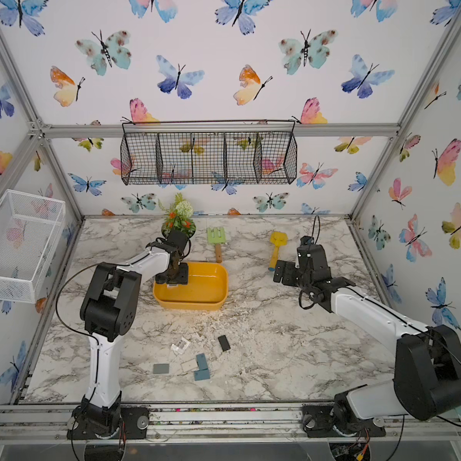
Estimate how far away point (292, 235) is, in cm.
117.7
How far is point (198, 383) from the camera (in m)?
0.83
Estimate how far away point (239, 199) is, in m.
1.22
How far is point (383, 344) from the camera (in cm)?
51.3
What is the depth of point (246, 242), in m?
1.15
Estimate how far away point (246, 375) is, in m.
0.84
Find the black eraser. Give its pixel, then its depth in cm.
(222, 339), 89.7 cm
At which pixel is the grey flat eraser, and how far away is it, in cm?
(157, 368), 84.8 cm
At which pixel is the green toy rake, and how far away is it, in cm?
(216, 236), 117.1 cm
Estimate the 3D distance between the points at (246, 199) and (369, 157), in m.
0.47
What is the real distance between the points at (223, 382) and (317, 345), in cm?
31.5
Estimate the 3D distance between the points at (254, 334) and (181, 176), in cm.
63.1
